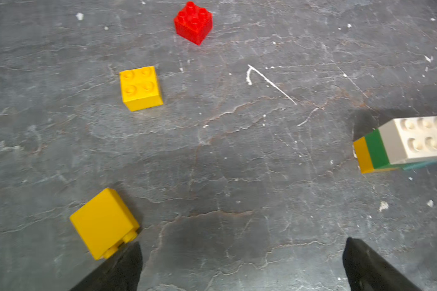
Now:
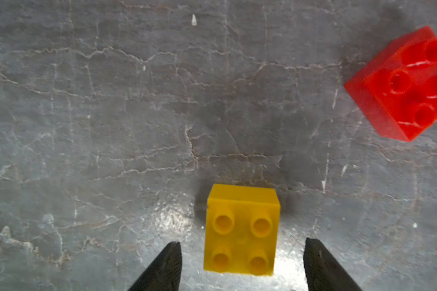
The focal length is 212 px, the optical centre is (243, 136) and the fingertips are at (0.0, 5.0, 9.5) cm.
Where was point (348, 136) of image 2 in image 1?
[185, 49]
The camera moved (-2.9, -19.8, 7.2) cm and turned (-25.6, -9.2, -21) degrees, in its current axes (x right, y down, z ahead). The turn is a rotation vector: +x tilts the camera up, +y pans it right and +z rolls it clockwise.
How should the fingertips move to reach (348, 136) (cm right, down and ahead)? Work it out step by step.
Match in image 1: (185, 49)
Lens distortion: small
With the camera's turn undone = (185, 49) rotated by (25.6, 9.2, 21) degrees = (274, -109)
Parallax in y = -109 - 136 = -245 px
Pixels from centre = -109 - 136 = -245 px
Depth = (focal length · move down - pixels from centre · move ahead) / parallax = (212 · (-19.8) - (-245) · 7.2) / (-245) = (-4197.6 - (-1764)) / (-245) = -2433.6 / (-245) = 9.9 cm
Right of the camera = (x - centre x) · depth / focal length = (348 - 243) · 9.9 / 212 = 4.9 cm
Down from the camera = (y - centre y) · depth / focal length = (136 - 136) · 9.9 / 212 = 0.0 cm
From the fingertips = (right, down, depth) - fingertips = (4.9, 0.0, 9.9) - (0.0, 5.0, 9.5) = (4.9, -5.0, 0.4) cm
Is that point where the fingertips would close? no
